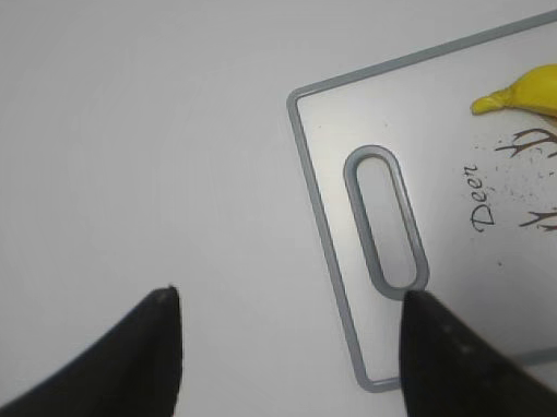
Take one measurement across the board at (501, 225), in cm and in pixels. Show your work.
Actual span ≈ 22.2 cm
Edges: (455, 42), (536, 364)
Apparent span = √((536 - 455)² + (364 - 42)²) = 332 px
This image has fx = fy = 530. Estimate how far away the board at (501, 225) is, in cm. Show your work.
Distance = focal length × actual span / apparent span = 530 × 22.2 / 332 = 35.4 cm
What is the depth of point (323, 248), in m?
0.386
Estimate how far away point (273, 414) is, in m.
0.388
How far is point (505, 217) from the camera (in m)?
0.359
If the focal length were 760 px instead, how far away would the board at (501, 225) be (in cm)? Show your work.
Distance = focal length × actual span / apparent span = 760 × 22.2 / 332 = 50.8 cm
